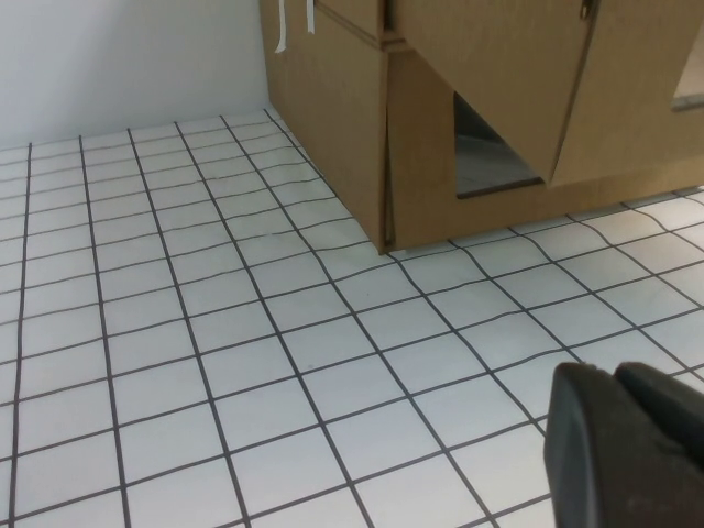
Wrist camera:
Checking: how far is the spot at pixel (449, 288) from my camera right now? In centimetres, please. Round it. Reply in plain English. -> 42 cm or so.
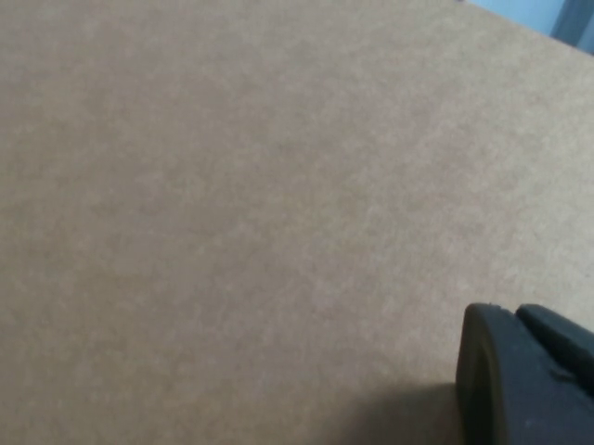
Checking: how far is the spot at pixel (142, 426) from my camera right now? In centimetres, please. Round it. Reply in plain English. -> 12 cm or so.
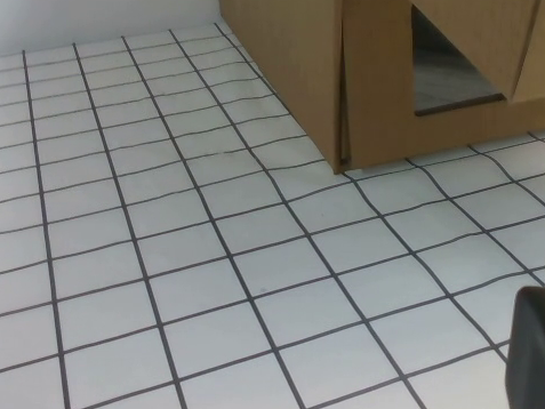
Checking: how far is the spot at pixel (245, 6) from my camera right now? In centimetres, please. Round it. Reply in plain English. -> 59 cm or so.
